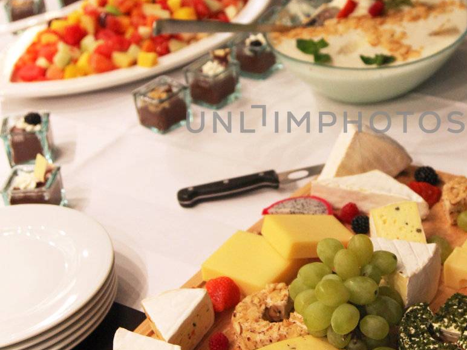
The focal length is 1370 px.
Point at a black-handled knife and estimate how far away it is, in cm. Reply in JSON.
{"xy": [243, 185], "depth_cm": 164.7}
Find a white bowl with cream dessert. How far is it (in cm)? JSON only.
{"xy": [374, 33], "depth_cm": 183.6}
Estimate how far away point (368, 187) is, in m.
1.539
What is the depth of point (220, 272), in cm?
144.2
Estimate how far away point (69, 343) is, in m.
1.408
